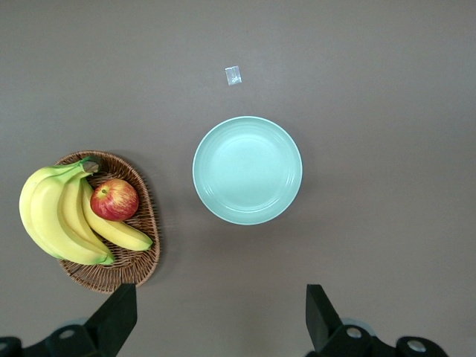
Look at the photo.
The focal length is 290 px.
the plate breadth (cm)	20
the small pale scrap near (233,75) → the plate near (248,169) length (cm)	17
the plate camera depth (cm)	53
